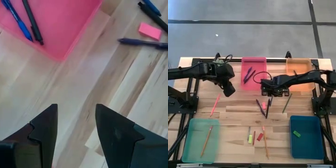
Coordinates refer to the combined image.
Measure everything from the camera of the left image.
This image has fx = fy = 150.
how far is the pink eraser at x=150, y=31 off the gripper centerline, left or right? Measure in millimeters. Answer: right 165
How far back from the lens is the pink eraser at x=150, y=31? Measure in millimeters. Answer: 309
